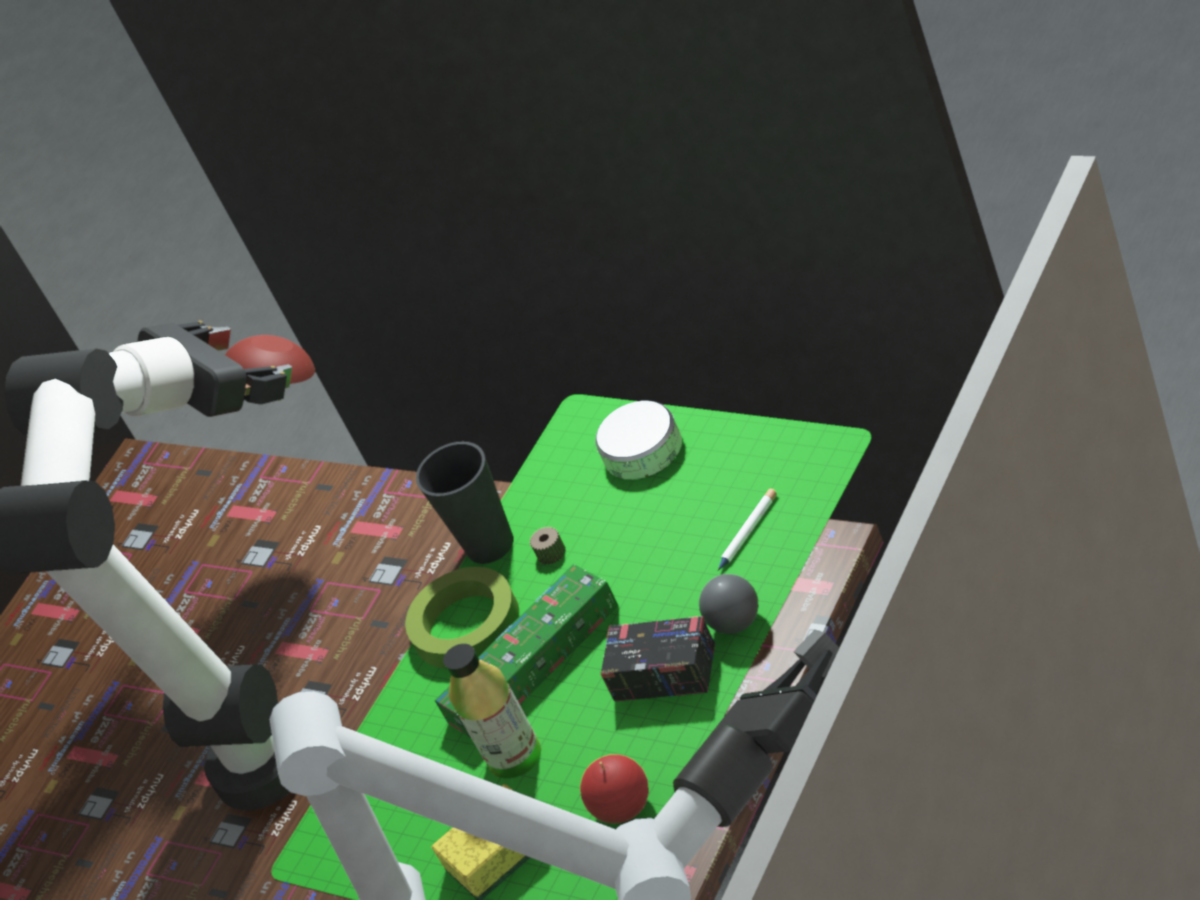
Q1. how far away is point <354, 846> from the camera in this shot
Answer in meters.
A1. 2.20

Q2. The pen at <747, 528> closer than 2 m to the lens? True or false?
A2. False

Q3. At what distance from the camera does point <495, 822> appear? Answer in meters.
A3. 2.11

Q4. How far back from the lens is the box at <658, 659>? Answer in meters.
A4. 2.47

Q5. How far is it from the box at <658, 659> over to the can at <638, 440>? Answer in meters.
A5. 0.31

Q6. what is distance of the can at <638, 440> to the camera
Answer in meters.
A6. 2.70

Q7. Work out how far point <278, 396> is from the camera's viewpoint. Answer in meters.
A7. 2.60

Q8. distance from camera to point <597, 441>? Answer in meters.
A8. 2.72

